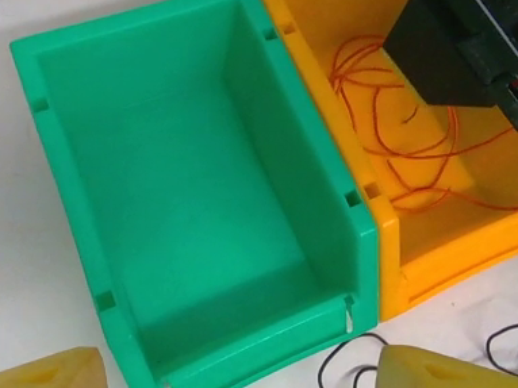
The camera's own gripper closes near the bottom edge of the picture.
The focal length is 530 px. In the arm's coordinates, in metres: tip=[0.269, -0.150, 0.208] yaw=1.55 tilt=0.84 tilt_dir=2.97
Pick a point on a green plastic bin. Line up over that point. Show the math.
Green plastic bin: pixel (223, 227)
Where the gripper would land: (186, 384)
Gap right in the image ~ 0.022 m
Gap up in the image ~ 0.082 m
Image right, in the arm's axes = (cos(yaw), sin(yaw)) = (cos(1.55), sin(1.55)) = (0.021, 1.000)
Image up, in the arm's axes = (-sin(yaw), cos(yaw)) = (-1.000, 0.021)
Move = gap right * image right + gap up * image up = 0.022 * (0.021, 1.000) + 0.082 * (-1.000, 0.021) = (-0.082, 0.024) m
New position = tip + move = (0.269, -0.150) + (-0.082, 0.024) = (0.187, -0.126) m
Distance to move = sqrt((-0.082)**2 + 0.024**2) = 0.085 m
Lined up before the move (within 0.02 m)? 0.085 >= 0.02, so no
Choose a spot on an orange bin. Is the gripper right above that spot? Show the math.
Orange bin: pixel (445, 254)
Where the gripper would land: (186, 384)
Gap right in the image ~ 0.128 m
Gap up in the image ~ 0.060 m
Image right, in the arm's axes = (cos(yaw), sin(yaw)) = (cos(1.55), sin(1.55)) = (0.021, 1.000)
Image up, in the arm's axes = (-sin(yaw), cos(yaw)) = (-1.000, 0.021)
Move = gap right * image right + gap up * image up = 0.128 * (0.021, 1.000) + 0.060 * (-1.000, 0.021) = (-0.057, 0.129) m
New position = tip + move = (0.269, -0.150) + (-0.057, 0.129) = (0.212, -0.021) m
Distance to move = sqrt((-0.057)**2 + 0.129**2) = 0.141 m
Lined up (within 0.02 m)? 0.141 >= 0.02, so no
